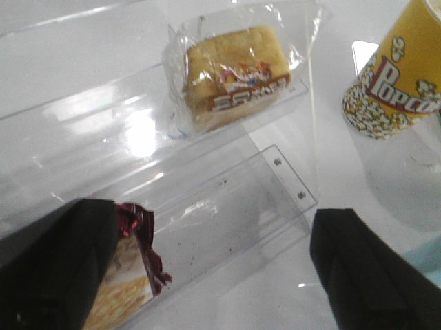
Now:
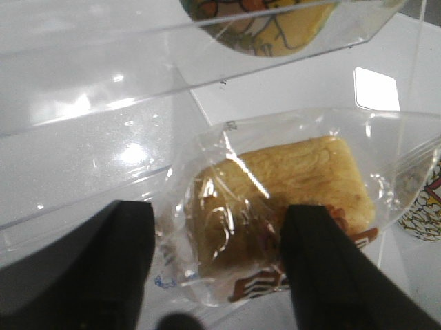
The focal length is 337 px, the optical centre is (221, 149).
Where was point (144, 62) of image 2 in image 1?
[145, 25]
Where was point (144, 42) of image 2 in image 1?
[143, 11]
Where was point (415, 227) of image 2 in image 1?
[365, 127]
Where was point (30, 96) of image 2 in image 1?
[64, 56]
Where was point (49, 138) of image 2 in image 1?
[82, 83]
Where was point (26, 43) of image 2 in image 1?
[55, 19]
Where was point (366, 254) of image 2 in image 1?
[329, 151]
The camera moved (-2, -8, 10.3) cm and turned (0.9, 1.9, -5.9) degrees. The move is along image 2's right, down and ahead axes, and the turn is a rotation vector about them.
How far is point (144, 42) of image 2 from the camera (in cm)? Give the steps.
Match in image 1: (143, 11)
Lens distortion: small
Corrected for the turn = (143, 11) rotated by (-0.9, -1.9, 5.9) degrees = (146, 8)
Disparity in y = 8 − 42 = -34 px
Pixels from centre = 8 − 149 = -141 px
Depth = (focal length × move down − pixels from centre × move ahead) ÷ disparity = (337 × (-8) − (-141) × 10.3) ÷ (-34) = (-2696 − (-1452.3)) ÷ (-34) = -1243.7 ÷ (-34) = 36.6 cm
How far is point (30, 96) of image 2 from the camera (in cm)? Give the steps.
Match in image 1: (64, 56)
Lens distortion: small
Corrected for the turn = (64, 56) rotated by (-0.9, -1.9, 5.9) degrees = (61, 44)
Disparity in y = 44 − 96 = -52 px
Pixels from centre = 44 − 149 = -105 px
Depth = (focal length × move down − pixels from centre × move ahead) ÷ disparity = (337 × (-8) − (-105) × 10.3) ÷ (-52) = (-2696 − (-1081.5)) ÷ (-52) = -1614.5 ÷ (-52) = 31.0 cm
